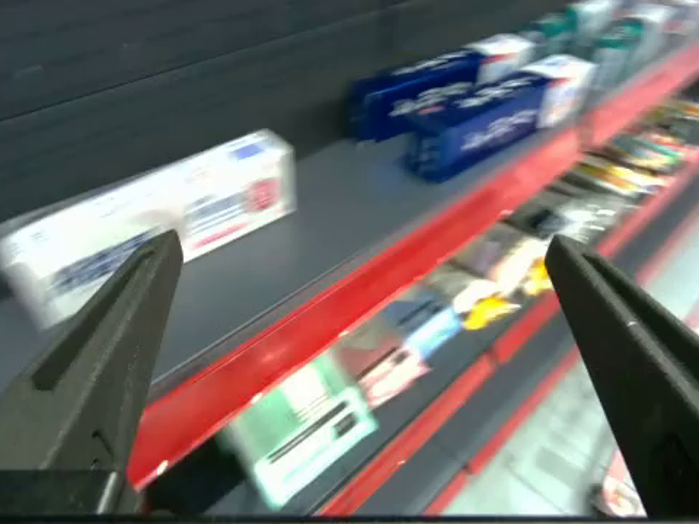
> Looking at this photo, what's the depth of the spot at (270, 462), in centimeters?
Roughly 60.1cm from the viewpoint.
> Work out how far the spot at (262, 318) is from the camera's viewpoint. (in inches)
12.5in, roughly.
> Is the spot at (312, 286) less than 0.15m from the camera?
no
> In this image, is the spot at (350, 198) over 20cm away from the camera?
yes
